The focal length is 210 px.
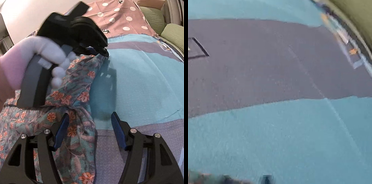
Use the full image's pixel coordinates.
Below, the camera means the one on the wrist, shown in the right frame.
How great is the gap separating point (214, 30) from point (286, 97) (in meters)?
0.11

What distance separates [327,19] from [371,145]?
1.048 feet

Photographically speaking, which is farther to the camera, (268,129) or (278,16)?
(278,16)

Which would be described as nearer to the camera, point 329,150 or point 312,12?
point 329,150

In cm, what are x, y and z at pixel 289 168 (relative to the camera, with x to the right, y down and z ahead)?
(0.8, 5.4, 14.1)

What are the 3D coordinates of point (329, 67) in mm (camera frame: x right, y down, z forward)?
(70, -35, 290)

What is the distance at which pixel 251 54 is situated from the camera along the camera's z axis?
0.21 meters

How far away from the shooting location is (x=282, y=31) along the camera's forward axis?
11.62 inches

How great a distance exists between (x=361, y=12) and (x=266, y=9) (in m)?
0.54

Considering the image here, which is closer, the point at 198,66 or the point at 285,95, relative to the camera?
the point at 198,66

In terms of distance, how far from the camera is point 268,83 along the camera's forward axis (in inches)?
7.60

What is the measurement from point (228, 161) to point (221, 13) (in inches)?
8.66

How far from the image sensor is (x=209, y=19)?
24.5cm

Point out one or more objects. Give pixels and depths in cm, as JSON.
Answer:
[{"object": "pillows", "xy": [370, 1], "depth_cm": 73.5}, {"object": "blanket", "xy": [278, 136], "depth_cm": 15.5}]

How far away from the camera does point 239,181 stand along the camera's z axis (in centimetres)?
11.2

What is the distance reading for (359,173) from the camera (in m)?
0.18

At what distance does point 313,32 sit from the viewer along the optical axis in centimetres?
35.7

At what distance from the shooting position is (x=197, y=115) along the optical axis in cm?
13.6
